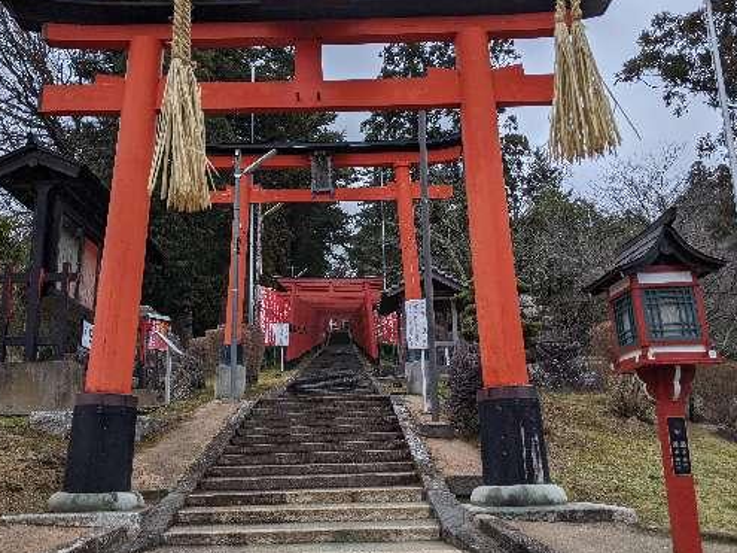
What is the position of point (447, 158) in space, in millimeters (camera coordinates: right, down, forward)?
(1593, -2390, 14248)

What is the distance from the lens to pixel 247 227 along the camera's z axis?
1629 cm

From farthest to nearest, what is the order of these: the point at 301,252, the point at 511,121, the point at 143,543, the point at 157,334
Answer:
the point at 301,252
the point at 511,121
the point at 157,334
the point at 143,543

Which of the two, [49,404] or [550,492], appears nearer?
[550,492]

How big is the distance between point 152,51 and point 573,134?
17.2 ft

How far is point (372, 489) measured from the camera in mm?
7566

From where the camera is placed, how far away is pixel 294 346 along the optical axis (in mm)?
26778

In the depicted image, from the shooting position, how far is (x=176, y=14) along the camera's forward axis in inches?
145

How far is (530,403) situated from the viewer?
7018 millimetres

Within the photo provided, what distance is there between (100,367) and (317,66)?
154 inches

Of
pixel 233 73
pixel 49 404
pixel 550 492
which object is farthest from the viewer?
pixel 233 73

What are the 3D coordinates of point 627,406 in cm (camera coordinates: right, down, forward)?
(459, 229, 1282)

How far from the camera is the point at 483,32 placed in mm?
7763

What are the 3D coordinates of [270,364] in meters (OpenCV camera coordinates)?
(-3.64, 3.23, 25.96)

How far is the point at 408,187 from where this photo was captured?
15723 mm

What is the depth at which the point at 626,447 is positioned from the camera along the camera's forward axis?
1085 centimetres

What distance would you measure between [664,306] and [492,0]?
4.65 m

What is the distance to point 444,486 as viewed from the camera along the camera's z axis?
295 inches

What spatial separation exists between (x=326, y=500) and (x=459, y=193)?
17834 mm

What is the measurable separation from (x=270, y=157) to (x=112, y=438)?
27.3 ft

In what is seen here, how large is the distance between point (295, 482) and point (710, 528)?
417 cm

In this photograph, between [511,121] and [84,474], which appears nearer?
[84,474]
